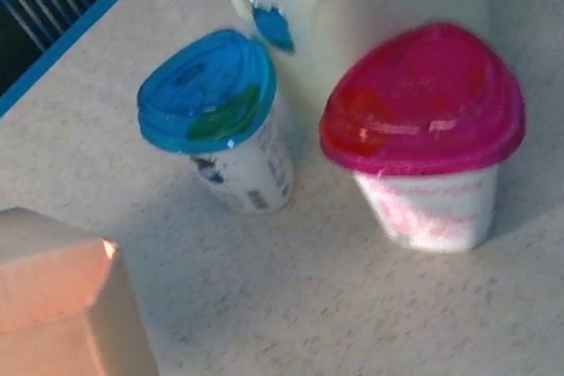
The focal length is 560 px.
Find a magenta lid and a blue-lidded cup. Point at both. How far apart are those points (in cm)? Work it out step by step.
Magenta lid: pixel (429, 104), depth ≈ 26.3 cm
Blue-lidded cup: pixel (207, 104), depth ≈ 35.0 cm
Offset in the image plane ≈ 10.9 cm
Depth offset = 35.0 - 26.3 = 8.7 cm
Distance = √(offset in the image plane² + depth offset²) = √(10.9² + 8.7²) = 13.9 cm
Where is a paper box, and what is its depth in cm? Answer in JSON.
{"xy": [61, 365], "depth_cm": 12.4}
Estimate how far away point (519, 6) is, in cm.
42.8
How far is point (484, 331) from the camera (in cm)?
30.5
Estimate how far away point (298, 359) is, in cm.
34.3
